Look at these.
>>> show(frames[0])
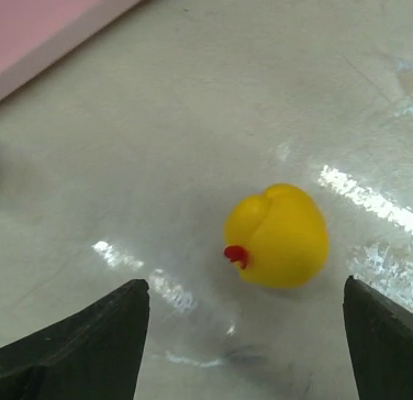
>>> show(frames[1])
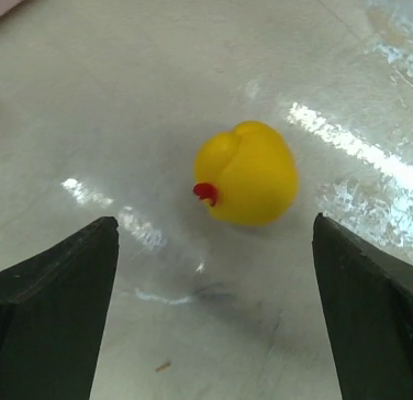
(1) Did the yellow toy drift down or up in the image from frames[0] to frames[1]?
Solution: up
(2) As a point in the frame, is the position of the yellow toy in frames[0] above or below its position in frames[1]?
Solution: below
